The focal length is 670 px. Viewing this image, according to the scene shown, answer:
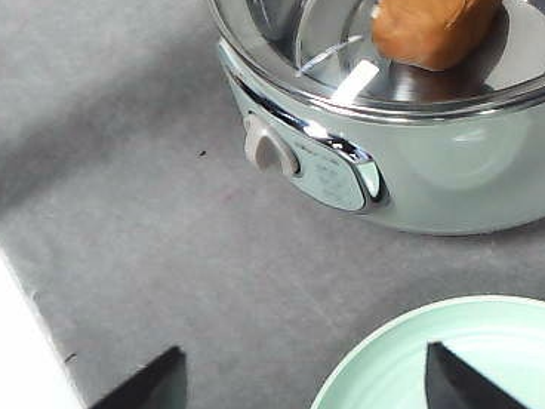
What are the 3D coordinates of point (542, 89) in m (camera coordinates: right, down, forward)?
(0.107, -0.045, 0.261)

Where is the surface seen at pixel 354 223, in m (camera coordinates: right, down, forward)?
(0.051, 0.011, 0.411)

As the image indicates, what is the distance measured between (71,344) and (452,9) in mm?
303

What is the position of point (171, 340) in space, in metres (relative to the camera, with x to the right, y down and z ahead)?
(-0.062, 0.083, 0.413)

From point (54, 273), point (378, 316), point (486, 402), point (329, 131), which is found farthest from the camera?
point (54, 273)

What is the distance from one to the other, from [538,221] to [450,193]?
0.094 metres

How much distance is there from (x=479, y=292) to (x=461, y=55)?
0.432 ft

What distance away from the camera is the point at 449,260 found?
38.3 centimetres

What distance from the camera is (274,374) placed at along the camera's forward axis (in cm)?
38.5

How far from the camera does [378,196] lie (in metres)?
0.329

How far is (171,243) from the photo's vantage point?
1.455ft

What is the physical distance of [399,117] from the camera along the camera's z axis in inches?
10.97

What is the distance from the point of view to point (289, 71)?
0.313 m

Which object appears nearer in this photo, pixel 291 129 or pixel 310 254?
pixel 291 129

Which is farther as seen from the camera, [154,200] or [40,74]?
[40,74]

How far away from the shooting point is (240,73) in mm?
330

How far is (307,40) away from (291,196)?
9.9 cm

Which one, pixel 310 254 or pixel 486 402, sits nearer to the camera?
pixel 486 402

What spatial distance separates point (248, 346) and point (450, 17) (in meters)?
0.216

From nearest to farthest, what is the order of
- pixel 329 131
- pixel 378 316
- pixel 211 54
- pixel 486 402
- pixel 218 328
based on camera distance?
pixel 486 402, pixel 329 131, pixel 378 316, pixel 218 328, pixel 211 54

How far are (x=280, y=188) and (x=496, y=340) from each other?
166 millimetres

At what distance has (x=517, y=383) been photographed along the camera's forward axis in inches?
13.33

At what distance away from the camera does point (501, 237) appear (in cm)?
38.0
